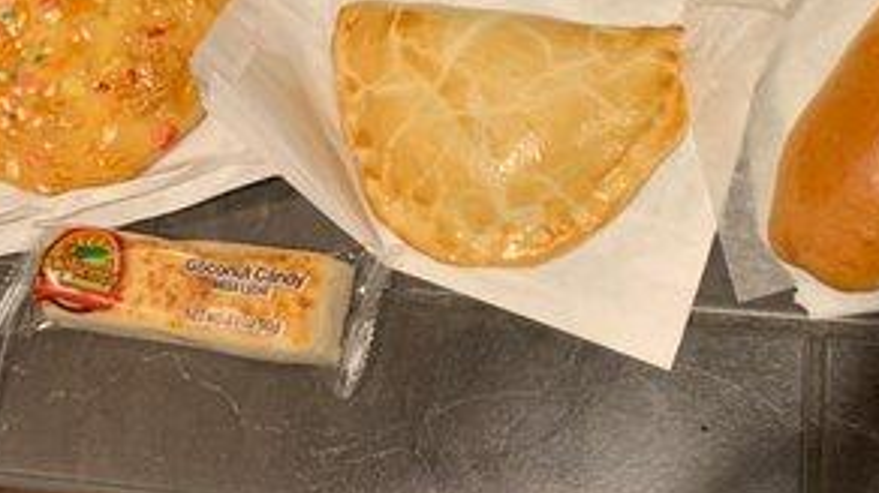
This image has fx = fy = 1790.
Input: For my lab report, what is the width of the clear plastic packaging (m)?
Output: roughly 0.041 meters
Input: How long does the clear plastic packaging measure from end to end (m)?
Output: roughly 0.144 meters
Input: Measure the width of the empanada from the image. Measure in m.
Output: roughly 0.132 meters
